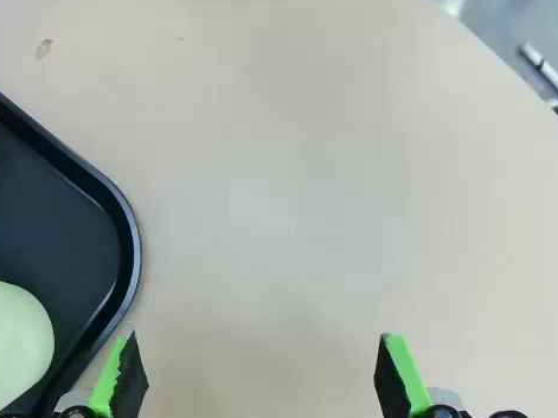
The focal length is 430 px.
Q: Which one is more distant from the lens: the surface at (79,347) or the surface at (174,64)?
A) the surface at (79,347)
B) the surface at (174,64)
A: B)
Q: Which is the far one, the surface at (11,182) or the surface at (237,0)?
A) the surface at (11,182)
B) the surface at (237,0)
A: B)
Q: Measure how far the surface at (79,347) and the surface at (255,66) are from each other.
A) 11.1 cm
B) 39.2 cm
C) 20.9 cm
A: C)
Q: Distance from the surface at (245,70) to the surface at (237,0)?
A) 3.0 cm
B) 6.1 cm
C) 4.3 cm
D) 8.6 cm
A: B)
